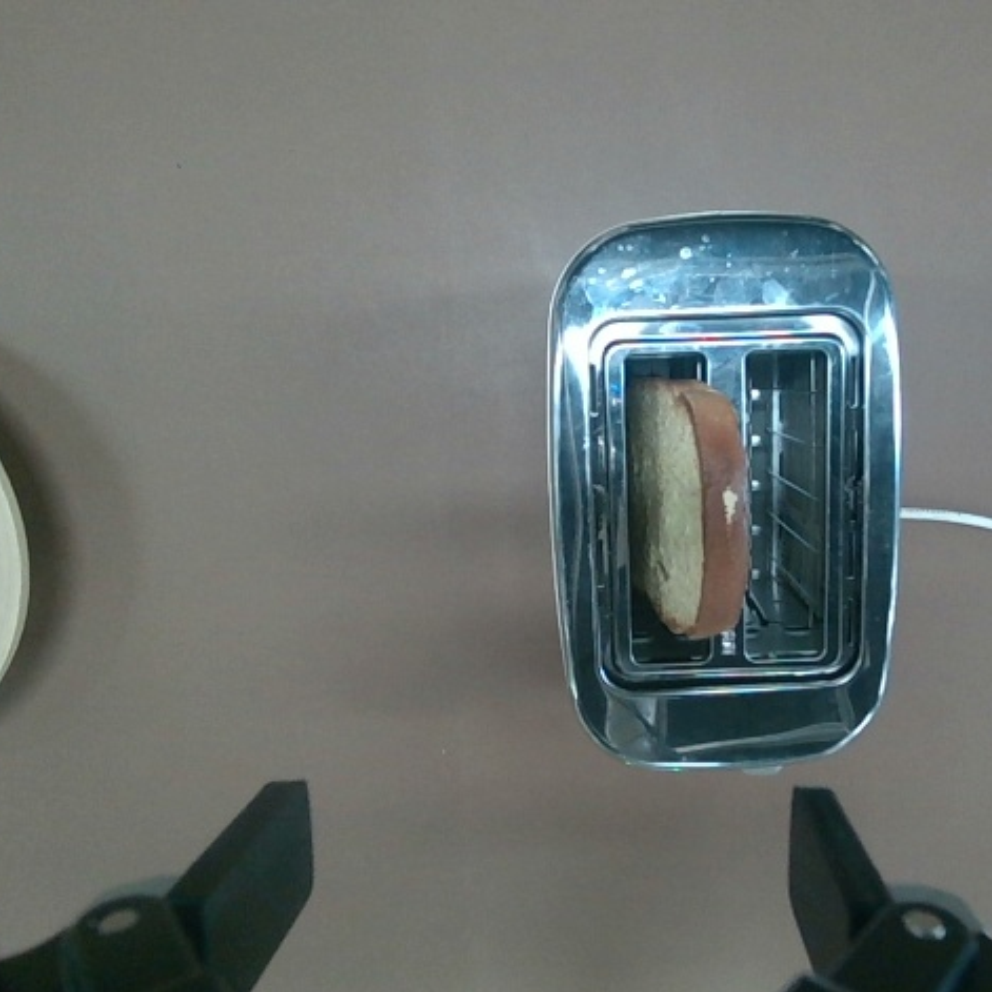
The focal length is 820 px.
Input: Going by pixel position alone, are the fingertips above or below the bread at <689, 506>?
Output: Below.
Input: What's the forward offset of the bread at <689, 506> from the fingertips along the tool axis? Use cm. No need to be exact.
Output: 16 centimetres.
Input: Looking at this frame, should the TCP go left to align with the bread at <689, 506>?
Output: No.
